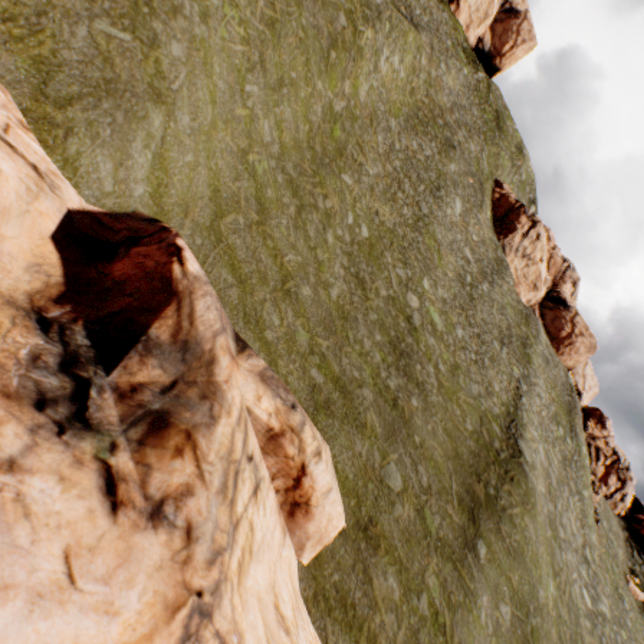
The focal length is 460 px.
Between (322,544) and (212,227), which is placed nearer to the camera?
(322,544)

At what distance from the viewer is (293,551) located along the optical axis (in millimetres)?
14441

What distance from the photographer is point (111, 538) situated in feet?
26.5

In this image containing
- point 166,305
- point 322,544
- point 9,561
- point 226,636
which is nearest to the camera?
point 9,561

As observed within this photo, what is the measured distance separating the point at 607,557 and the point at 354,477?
37866 mm

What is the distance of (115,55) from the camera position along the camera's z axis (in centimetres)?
1331

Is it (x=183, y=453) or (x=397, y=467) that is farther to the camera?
(x=397, y=467)

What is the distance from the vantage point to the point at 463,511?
903 inches

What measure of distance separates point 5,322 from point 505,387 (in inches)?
1340

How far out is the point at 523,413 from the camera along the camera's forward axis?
118 ft

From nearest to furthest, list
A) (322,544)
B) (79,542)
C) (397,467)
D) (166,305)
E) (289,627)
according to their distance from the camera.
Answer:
(79,542) < (166,305) < (289,627) < (322,544) < (397,467)

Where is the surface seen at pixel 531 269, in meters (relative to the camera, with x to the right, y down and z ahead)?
(26.17, -6.70, 55.76)

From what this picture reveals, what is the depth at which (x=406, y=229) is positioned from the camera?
3330cm

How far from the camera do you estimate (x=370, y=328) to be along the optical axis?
2496 centimetres

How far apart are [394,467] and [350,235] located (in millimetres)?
13328

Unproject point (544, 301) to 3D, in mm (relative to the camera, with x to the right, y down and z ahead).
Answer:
(28670, -2853, 57777)

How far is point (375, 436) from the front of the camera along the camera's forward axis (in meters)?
20.8

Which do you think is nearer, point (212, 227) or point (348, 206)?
point (212, 227)

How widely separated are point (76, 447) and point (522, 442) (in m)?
30.8

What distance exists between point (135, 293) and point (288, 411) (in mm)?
5430

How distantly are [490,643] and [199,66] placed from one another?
2582 centimetres

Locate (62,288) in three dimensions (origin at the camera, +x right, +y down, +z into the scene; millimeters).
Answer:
(-5746, -803, 10507)

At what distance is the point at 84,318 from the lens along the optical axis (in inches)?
407
